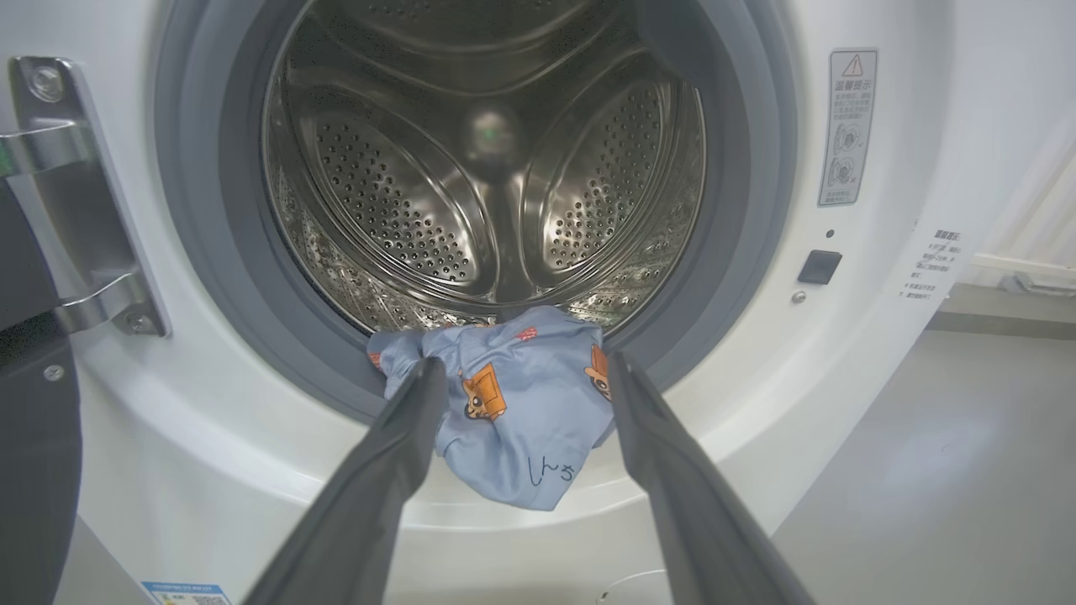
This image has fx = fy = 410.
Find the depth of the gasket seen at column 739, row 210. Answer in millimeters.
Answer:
242 mm.
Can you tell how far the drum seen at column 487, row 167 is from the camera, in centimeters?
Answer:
54.6 cm.
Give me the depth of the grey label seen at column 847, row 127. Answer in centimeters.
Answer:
21.6 cm.
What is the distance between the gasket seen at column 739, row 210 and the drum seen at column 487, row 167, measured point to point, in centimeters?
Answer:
37.4 cm.
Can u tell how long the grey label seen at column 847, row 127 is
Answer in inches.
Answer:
3.3 in.
